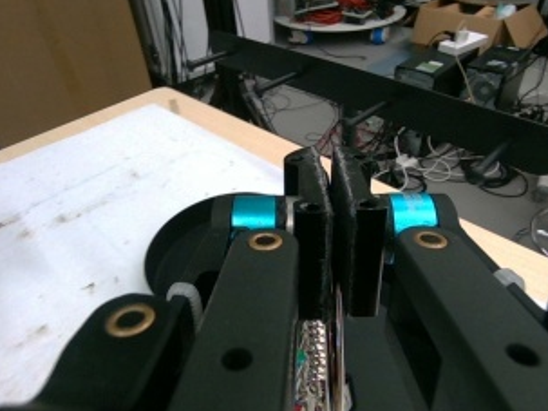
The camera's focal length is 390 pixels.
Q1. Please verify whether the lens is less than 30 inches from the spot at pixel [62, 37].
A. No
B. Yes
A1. A

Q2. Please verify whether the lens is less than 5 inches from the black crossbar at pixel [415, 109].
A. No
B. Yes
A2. A

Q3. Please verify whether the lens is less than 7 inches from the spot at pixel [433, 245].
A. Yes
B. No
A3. A

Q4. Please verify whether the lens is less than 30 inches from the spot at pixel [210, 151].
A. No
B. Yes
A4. B

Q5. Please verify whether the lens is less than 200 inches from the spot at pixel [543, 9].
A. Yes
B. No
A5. A

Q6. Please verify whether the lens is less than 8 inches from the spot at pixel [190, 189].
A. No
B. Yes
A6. A

